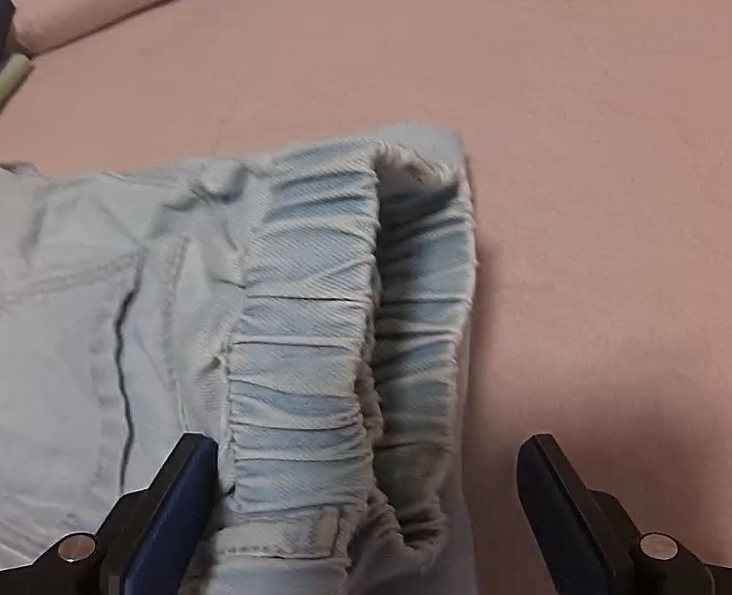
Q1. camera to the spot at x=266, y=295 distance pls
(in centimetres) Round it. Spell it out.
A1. Twelve centimetres.

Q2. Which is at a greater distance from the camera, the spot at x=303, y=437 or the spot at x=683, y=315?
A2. The spot at x=683, y=315.

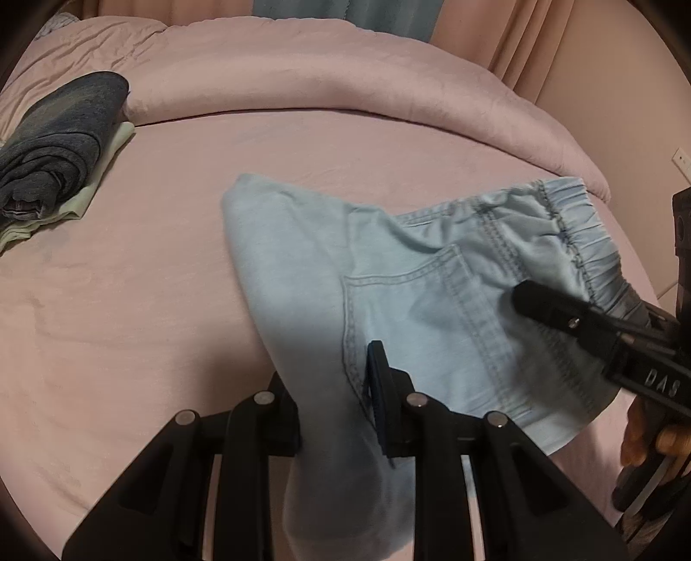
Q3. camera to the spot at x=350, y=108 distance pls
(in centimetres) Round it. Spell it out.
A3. Thirty-one centimetres.

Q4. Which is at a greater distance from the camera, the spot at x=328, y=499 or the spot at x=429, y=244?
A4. The spot at x=429, y=244.

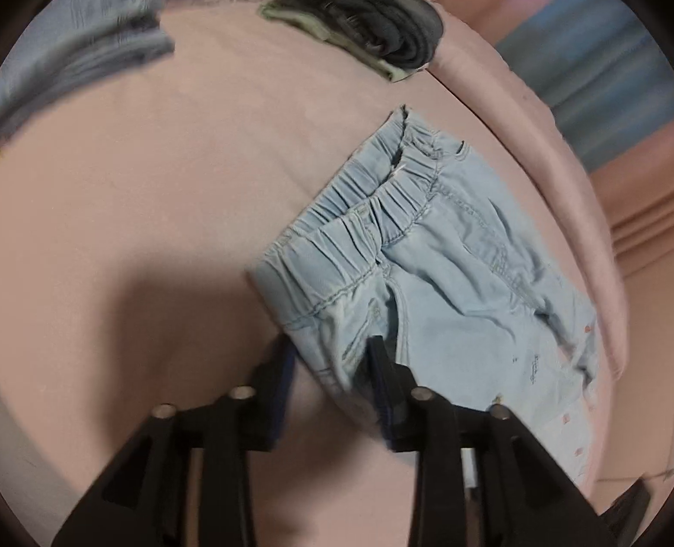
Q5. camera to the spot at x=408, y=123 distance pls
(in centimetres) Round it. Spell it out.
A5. Eighteen centimetres.

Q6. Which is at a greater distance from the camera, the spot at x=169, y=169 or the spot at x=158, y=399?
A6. The spot at x=169, y=169.

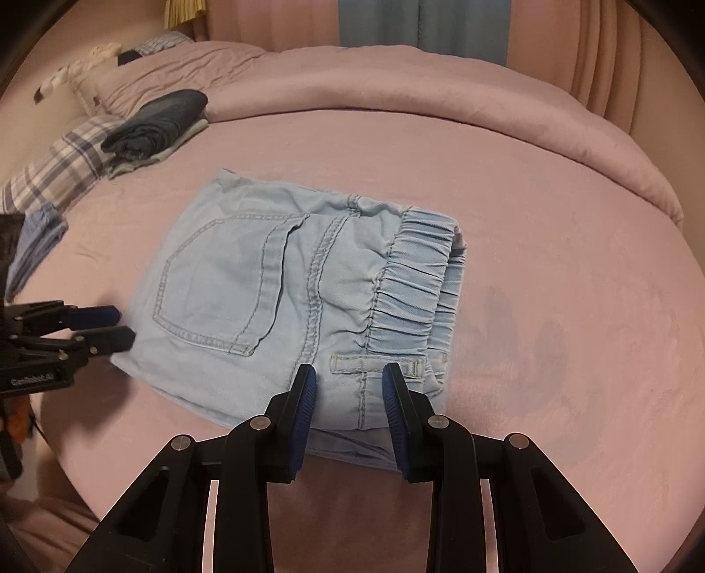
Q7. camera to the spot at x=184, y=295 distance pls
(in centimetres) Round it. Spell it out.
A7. Sixteen centimetres.

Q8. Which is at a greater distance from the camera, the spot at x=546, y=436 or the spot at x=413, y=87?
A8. The spot at x=413, y=87.

